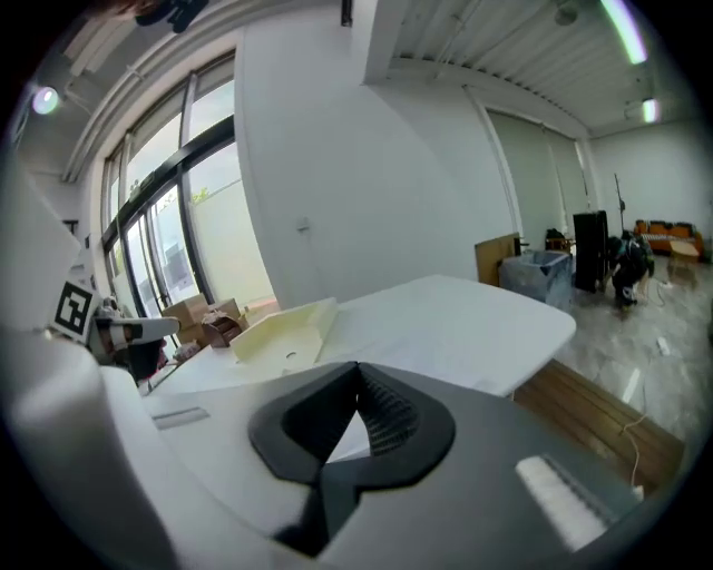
The z-distance from the camera to pixel 481,310 is 0.334 m.
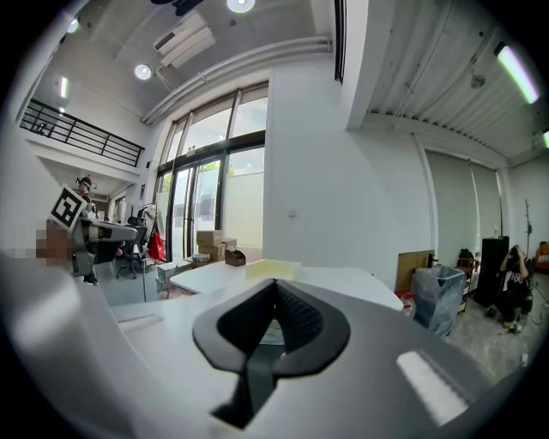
The z-distance from the camera to pixel 200,163 is 2.475 m.
